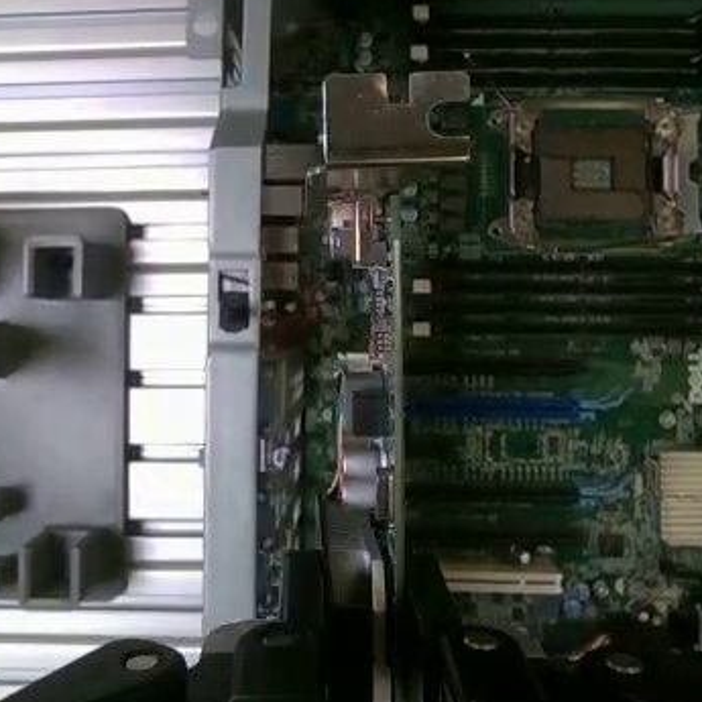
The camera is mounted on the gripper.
Input: What's the actual width across the CPU socket located at (599,163) (cm)?
Output: 8.4
Input: Give me the range from the camera to the CPU socket located at (599,163). I need it in cm.
Output: 39.9
